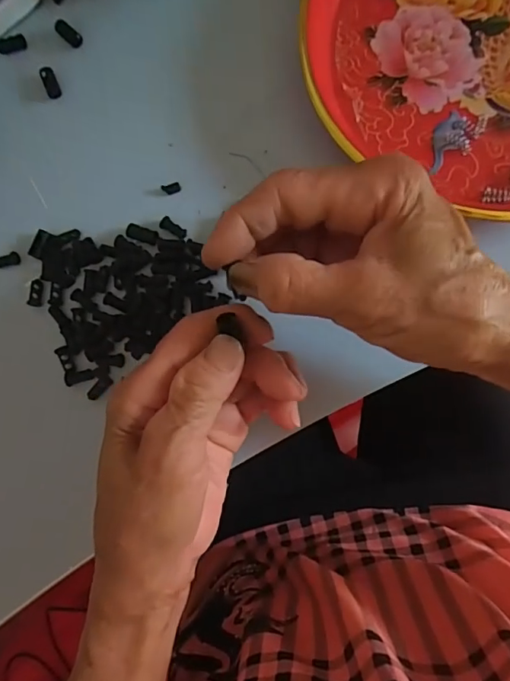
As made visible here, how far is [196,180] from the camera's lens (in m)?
0.295

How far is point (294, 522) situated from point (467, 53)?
0.347 metres

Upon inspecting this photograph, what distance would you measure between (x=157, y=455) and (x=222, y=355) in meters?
0.048

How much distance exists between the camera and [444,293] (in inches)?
6.54

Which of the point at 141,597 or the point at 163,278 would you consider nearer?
the point at 141,597

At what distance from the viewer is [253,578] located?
1.196 feet

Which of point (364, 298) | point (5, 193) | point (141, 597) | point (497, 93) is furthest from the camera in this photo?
point (5, 193)

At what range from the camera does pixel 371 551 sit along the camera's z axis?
0.352 m

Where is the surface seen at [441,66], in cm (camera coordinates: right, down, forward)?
(10.5, -15.4, 27.3)

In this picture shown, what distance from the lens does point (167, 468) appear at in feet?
0.608

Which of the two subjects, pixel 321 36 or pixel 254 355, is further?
pixel 321 36

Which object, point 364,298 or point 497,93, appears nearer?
point 364,298

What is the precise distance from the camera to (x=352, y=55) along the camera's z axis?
28.3cm

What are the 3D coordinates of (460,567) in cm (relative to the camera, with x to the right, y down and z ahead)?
(13.9, 15.4, 32.9)

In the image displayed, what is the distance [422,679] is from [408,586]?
7.4 centimetres

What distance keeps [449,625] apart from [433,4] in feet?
1.152

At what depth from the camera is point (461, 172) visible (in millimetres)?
265

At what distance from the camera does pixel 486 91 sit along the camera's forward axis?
0.268m

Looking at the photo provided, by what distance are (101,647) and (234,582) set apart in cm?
17.2

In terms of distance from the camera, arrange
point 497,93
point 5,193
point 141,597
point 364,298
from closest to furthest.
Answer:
point 364,298, point 141,597, point 497,93, point 5,193

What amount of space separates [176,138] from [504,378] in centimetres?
23.3

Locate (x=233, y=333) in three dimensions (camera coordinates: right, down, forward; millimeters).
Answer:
(-9, -3, 212)

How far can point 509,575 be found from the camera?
0.304 m
